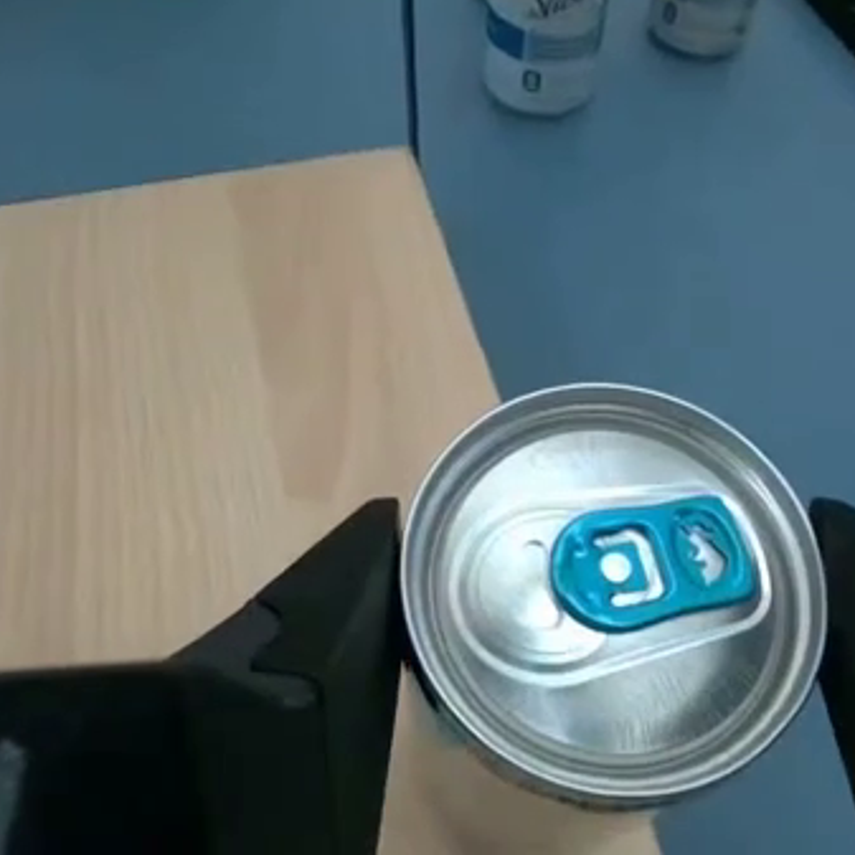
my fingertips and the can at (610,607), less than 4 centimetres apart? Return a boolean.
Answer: true
